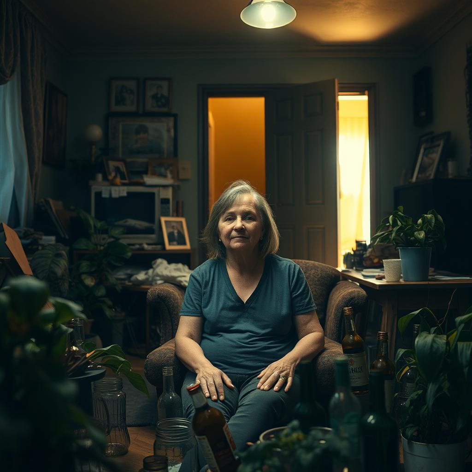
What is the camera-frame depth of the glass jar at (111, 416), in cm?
173.2
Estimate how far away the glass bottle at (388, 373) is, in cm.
176.3
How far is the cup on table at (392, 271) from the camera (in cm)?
242.6
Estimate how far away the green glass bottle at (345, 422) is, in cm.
84.5
